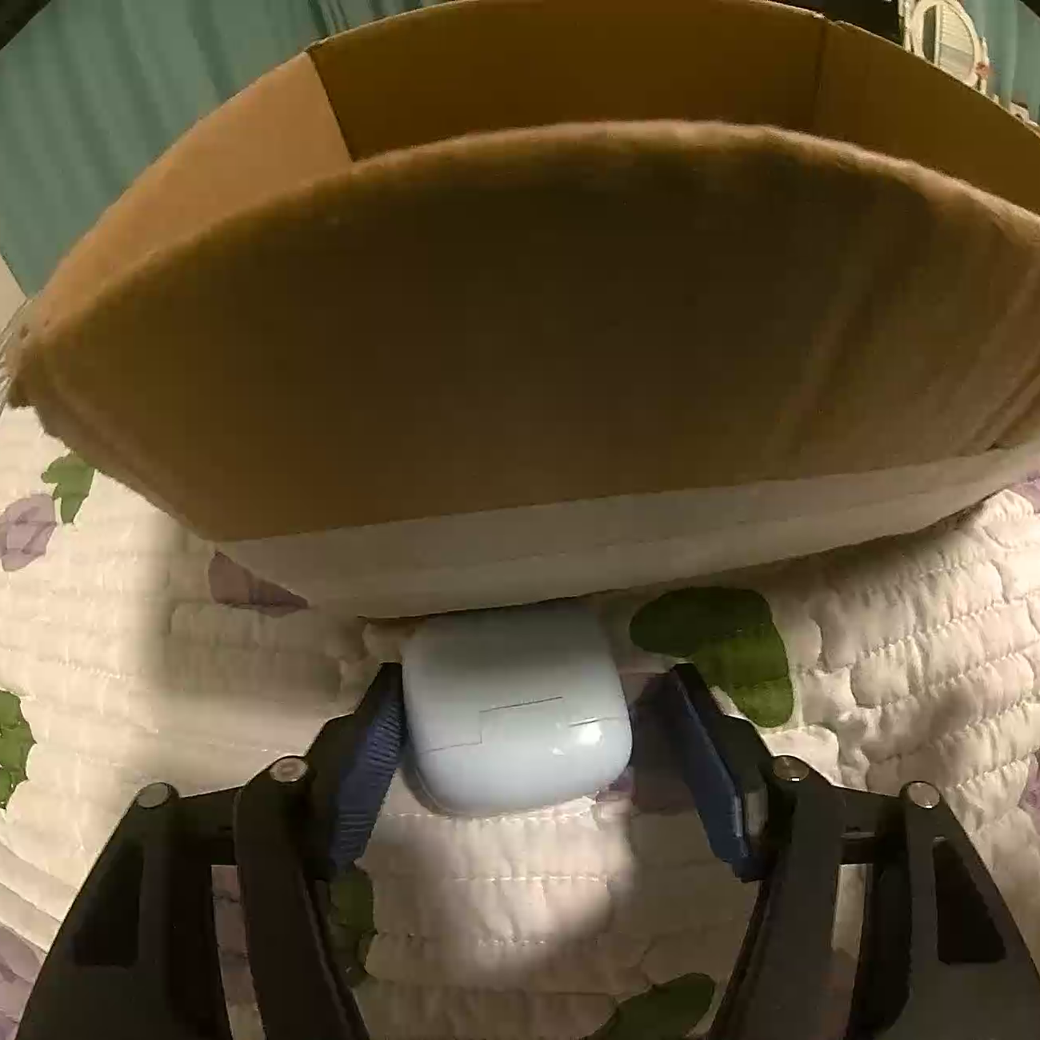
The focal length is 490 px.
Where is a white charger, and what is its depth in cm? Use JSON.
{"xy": [514, 694], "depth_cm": 8.6}
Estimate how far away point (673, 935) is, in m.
0.072
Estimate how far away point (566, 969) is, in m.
0.068
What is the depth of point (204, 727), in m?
0.091
